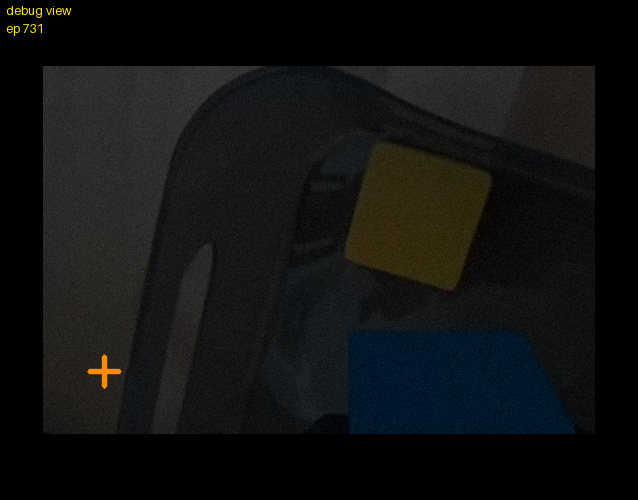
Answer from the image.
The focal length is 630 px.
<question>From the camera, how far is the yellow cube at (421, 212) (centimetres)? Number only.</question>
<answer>15.5</answer>
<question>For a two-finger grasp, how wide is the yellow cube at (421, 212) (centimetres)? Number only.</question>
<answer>3.0</answer>
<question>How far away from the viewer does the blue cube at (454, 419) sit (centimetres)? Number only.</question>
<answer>9.0</answer>
